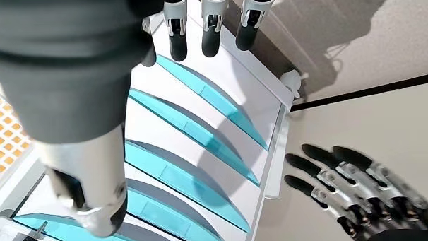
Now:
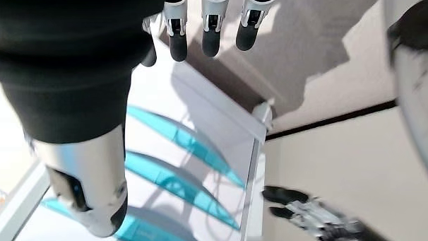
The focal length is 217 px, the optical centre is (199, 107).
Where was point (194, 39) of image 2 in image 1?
out of view
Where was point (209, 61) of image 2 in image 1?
hidden
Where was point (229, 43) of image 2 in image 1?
out of view
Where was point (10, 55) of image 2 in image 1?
on the gripper
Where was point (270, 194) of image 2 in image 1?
moved
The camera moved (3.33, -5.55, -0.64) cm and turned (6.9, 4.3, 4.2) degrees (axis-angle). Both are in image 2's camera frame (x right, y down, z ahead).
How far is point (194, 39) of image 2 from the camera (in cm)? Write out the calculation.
Same point in image 1: out of view, so can't triangulate
Depth by eye ≈ 84.9 cm
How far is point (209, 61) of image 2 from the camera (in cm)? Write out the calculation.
Same point in image 1: hidden, so can't triangulate
Depth by eye ≈ 90.1 cm
